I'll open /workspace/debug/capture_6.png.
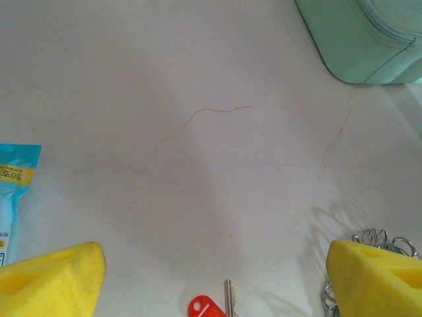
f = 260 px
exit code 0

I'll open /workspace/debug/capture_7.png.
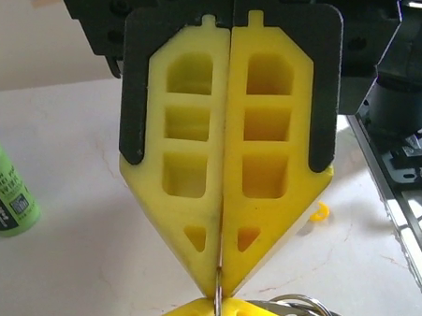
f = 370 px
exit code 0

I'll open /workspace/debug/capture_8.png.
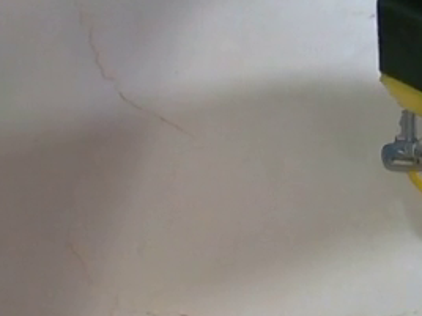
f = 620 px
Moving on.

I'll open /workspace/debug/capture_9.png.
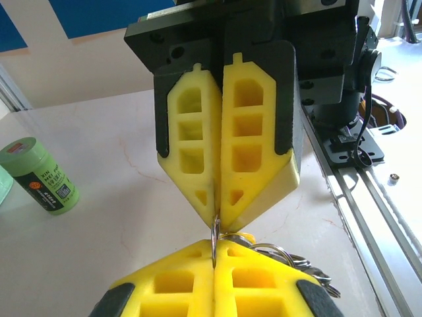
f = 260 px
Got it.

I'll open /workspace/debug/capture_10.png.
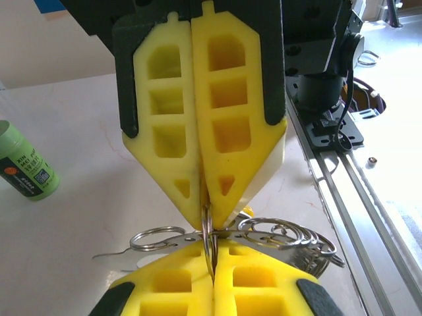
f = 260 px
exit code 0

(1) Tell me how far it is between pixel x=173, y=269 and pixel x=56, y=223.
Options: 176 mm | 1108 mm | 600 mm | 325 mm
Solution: 325 mm
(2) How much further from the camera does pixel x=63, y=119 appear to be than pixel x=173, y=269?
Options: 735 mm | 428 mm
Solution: 428 mm
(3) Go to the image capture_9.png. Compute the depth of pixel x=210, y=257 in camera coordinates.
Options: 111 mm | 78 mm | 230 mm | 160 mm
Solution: 78 mm
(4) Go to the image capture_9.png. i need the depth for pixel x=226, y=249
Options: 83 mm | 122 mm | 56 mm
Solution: 83 mm
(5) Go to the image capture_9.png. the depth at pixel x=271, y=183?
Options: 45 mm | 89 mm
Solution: 89 mm
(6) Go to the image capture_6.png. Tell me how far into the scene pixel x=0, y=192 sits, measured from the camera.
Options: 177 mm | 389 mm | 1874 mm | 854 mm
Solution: 177 mm
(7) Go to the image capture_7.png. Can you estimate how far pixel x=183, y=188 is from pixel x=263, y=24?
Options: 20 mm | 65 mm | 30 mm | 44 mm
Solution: 44 mm
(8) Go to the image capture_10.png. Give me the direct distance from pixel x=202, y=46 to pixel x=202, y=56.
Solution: 3 mm
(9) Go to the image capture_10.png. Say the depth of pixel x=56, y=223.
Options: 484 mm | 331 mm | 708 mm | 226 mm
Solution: 331 mm
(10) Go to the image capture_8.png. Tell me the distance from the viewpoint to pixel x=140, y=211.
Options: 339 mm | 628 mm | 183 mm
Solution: 339 mm
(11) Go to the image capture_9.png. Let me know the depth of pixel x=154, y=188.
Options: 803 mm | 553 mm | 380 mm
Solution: 380 mm
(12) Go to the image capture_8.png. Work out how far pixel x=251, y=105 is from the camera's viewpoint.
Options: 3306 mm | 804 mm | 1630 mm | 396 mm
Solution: 396 mm
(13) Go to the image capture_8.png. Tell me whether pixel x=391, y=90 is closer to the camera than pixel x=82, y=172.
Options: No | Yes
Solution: Yes
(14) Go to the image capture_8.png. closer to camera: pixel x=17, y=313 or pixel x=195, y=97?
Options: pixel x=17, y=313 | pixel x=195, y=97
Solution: pixel x=17, y=313
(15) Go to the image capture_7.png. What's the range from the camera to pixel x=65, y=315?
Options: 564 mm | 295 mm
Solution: 295 mm
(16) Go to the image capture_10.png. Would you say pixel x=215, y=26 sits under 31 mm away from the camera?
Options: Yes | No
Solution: No
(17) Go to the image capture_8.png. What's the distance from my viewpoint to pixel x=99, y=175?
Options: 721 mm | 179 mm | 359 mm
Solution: 359 mm
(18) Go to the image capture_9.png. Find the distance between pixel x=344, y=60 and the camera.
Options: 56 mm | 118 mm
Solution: 118 mm
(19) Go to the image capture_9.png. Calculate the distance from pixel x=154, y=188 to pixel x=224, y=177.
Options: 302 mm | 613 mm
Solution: 302 mm
